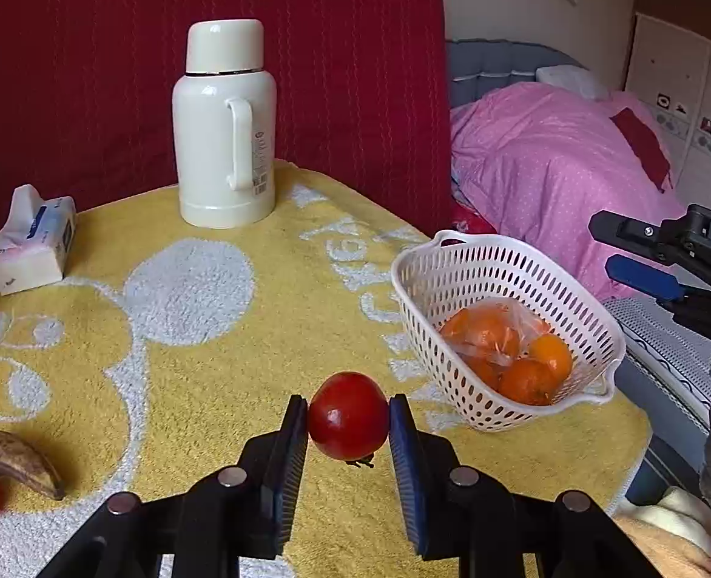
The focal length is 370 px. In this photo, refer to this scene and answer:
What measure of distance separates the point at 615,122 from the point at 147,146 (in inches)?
71.70

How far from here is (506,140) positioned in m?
1.23

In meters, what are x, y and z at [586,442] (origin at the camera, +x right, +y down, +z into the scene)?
(0.182, 0.117, 0.233)

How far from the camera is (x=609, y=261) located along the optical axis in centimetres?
21.5

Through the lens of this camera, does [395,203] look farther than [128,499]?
Yes

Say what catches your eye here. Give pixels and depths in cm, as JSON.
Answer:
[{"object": "yellow towel", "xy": [206, 371], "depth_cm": 25.7}, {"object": "red tomato", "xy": [349, 417], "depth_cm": 10.8}]

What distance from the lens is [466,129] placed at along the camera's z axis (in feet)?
4.39

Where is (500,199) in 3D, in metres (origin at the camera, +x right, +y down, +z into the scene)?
(0.500, -0.313, 1.198)

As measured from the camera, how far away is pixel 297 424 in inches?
3.90

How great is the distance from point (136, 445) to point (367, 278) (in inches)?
9.95

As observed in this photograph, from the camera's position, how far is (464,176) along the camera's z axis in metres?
1.32

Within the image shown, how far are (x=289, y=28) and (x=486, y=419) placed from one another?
1.01 metres

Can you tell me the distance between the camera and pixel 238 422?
23.0 cm

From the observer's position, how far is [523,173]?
1.09 metres

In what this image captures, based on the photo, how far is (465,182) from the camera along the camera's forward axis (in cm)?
131.4

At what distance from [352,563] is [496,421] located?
119 millimetres

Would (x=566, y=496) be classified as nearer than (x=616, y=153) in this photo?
Yes

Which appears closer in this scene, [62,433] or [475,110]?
[62,433]
